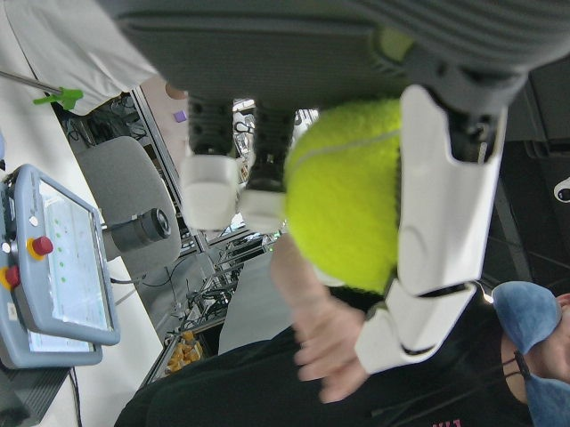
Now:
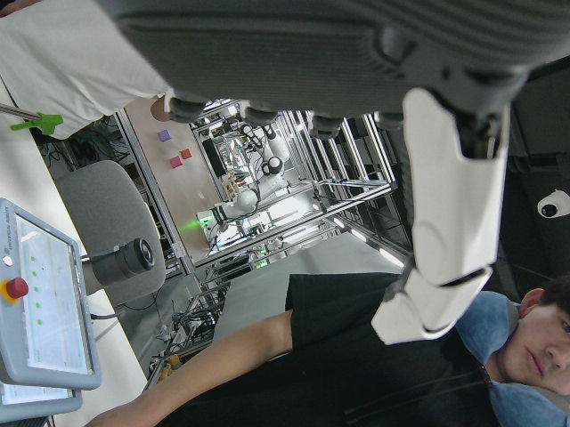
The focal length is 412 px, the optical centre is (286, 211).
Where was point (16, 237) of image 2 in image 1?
[41, 201]
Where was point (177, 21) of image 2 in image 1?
on the gripper
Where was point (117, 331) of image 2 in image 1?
[134, 298]
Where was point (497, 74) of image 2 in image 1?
on the gripper
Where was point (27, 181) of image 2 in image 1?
[48, 152]
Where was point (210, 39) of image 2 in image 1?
on the gripper
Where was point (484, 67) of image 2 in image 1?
on the gripper
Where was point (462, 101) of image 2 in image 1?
on the gripper
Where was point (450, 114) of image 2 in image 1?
on the gripper
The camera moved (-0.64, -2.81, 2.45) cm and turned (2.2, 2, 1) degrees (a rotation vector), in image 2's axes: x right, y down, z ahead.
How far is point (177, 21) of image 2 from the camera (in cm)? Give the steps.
In image 1: it moves with the camera, so can't triangulate
Depth ≈ 7.8 cm
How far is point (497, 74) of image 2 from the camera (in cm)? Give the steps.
In image 1: it moves with the camera, so can't triangulate
Depth ≈ 7.2 cm
